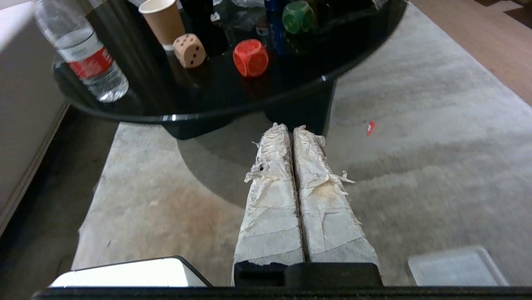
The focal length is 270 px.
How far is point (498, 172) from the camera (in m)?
0.763
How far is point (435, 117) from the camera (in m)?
0.923
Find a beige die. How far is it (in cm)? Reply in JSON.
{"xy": [189, 50], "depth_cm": 52.8}
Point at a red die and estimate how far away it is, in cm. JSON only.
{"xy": [250, 53], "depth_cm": 46.8}
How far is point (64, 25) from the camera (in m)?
0.423
